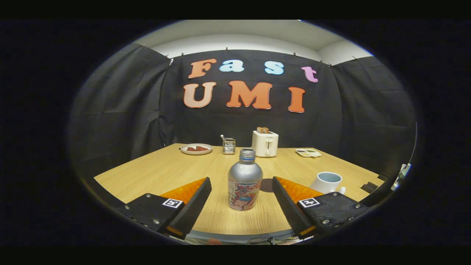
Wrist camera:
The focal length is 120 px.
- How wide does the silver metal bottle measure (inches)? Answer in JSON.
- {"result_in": 2.4}
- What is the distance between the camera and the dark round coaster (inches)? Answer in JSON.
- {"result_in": 12.9}
